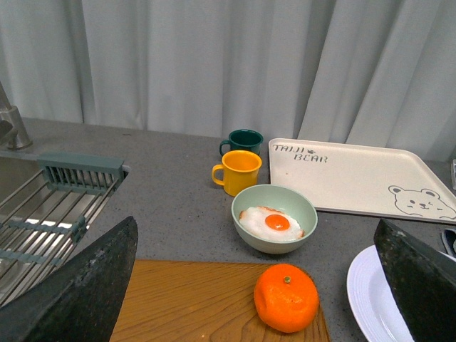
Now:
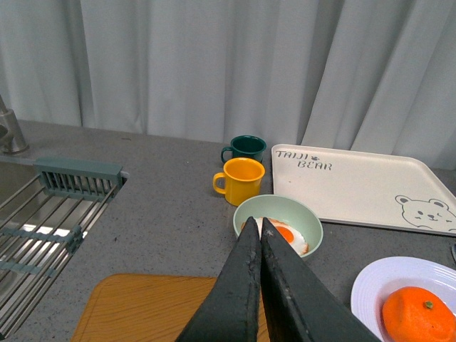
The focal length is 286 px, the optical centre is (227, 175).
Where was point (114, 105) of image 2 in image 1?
[114, 101]
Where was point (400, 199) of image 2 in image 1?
[393, 189]
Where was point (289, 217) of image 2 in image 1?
[286, 206]
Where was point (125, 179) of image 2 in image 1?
[126, 172]
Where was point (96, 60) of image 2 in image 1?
[97, 57]
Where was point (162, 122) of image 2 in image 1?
[162, 118]
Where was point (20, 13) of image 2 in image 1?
[22, 13]
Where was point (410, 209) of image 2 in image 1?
[403, 198]
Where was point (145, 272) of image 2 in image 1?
[148, 258]
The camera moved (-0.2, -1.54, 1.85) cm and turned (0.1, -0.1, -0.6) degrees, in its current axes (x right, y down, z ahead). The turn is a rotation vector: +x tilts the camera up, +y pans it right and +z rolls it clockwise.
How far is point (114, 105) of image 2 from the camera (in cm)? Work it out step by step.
Match in image 1: (114, 101)
Lens distortion: small
Without the rotation = (114, 101) rotated by (-0.1, 0.1, 0.6) degrees = (115, 100)
Parallax in y = 100 - 105 = -5 px, too small to triangulate
Depth by eye ~ 72.6 cm
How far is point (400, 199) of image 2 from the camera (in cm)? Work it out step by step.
Match in image 1: (393, 189)
Lens distortion: small
Without the rotation = (393, 189) rotated by (-0.1, 0.1, 0.6) degrees = (394, 191)
Parallax in y = 191 - 199 = -8 px, too small to triangulate
Depth by eye ~ 58.2 cm
